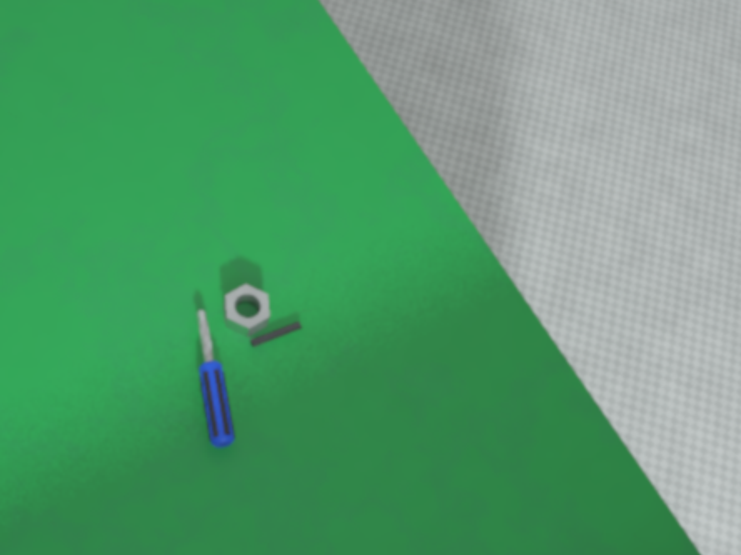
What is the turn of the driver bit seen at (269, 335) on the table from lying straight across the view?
around 28 degrees
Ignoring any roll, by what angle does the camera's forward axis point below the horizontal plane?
around 60 degrees
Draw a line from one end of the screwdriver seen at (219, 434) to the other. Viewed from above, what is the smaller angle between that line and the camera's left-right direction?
around 77 degrees
